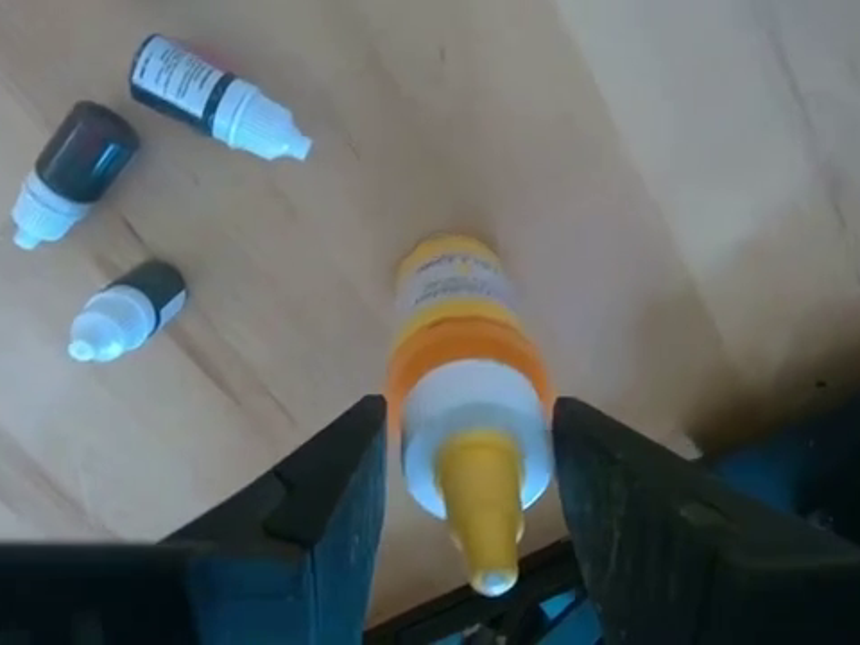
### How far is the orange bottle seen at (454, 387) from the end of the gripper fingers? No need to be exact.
1 cm

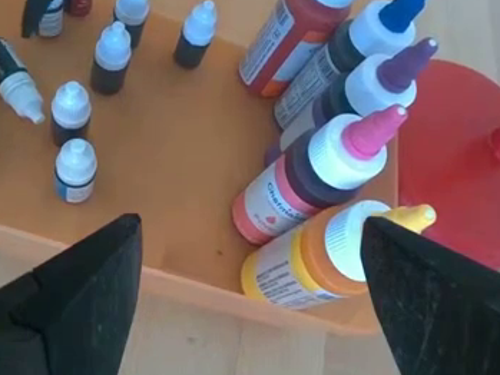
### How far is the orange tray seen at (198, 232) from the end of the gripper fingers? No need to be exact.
14 cm

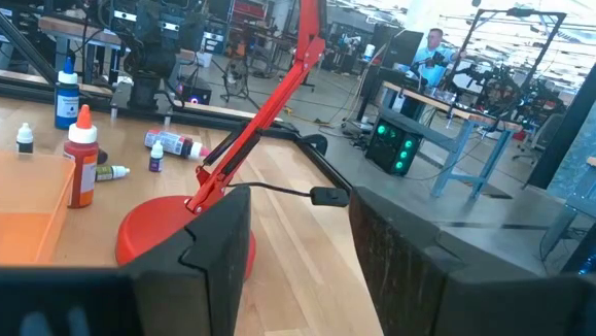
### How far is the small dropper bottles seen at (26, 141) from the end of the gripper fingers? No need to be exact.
38 cm

